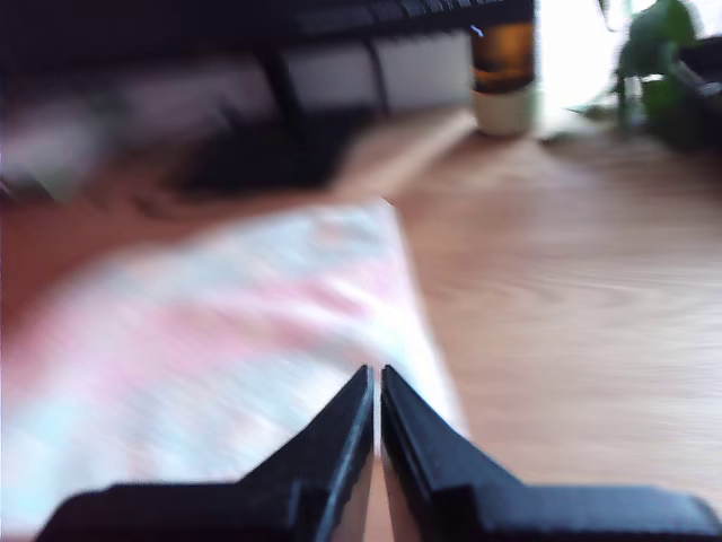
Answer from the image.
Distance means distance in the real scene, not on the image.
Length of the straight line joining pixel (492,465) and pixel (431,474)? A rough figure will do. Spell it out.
One centimetre.

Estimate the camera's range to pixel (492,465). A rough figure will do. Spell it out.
Eight centimetres.

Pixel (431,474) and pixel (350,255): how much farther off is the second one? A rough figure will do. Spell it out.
Twenty-nine centimetres.

